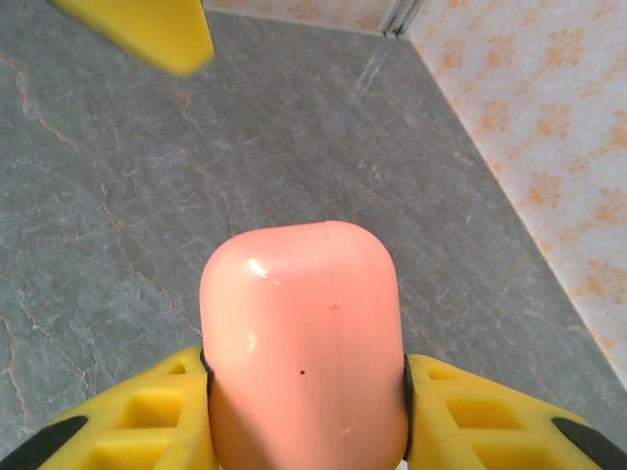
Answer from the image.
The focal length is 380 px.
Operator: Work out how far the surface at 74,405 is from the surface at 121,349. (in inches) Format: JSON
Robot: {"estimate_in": 1.8}
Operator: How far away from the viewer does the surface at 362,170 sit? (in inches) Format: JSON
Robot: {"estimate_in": 18.9}
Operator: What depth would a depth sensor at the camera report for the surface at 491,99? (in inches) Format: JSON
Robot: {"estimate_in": 23.6}
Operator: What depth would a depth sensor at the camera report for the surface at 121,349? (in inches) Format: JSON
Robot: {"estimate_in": 11.3}
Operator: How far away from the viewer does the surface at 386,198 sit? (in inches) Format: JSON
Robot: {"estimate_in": 18.5}
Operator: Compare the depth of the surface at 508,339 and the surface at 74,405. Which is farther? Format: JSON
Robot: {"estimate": "surface at 508,339"}
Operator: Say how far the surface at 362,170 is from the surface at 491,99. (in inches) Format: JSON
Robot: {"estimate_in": 11.1}
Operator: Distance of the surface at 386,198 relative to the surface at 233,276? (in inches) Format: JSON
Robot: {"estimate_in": 16.1}
